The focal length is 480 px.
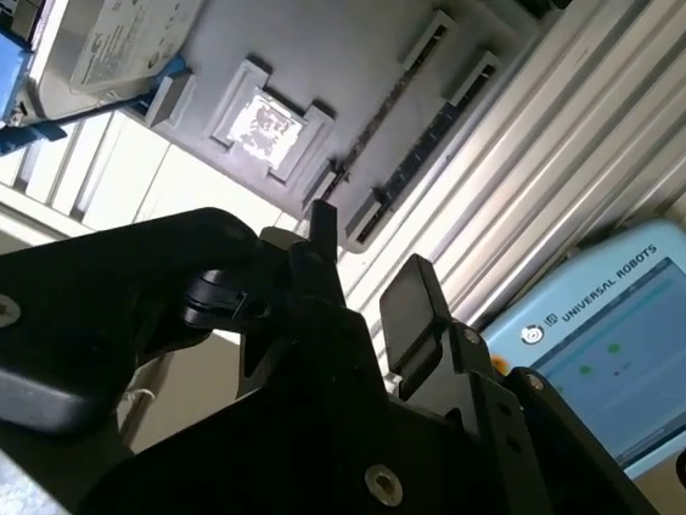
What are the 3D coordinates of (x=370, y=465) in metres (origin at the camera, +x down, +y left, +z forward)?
(0.028, -0.004, 0.063)

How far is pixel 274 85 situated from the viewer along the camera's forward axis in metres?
0.302

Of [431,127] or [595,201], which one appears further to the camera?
[595,201]

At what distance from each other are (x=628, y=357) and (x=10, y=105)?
0.421 m

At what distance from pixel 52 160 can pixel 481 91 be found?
0.284 metres

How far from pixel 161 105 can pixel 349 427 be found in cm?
25.4

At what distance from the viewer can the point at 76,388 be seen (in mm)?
62

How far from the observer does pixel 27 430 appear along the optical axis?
0.063m

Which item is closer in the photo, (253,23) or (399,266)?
(253,23)

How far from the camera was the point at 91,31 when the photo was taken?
0.589 feet

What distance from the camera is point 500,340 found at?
1.186ft

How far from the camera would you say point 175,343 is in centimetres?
9.4

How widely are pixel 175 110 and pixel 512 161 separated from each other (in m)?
0.227

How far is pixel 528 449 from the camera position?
0.081 m

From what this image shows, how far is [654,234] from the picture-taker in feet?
1.065

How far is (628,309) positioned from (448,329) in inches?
11.96

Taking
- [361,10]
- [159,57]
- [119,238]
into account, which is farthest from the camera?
[361,10]

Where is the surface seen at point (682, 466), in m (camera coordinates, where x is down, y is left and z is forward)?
(0.481, -0.781, 1.072)

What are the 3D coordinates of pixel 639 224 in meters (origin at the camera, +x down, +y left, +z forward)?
(-0.023, -0.206, 0.330)

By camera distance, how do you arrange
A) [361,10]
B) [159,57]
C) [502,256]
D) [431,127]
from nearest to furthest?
[159,57] < [361,10] < [431,127] < [502,256]

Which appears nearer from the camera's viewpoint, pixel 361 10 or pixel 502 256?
pixel 361 10

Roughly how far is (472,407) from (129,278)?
6.5cm

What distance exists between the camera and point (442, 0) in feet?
0.923
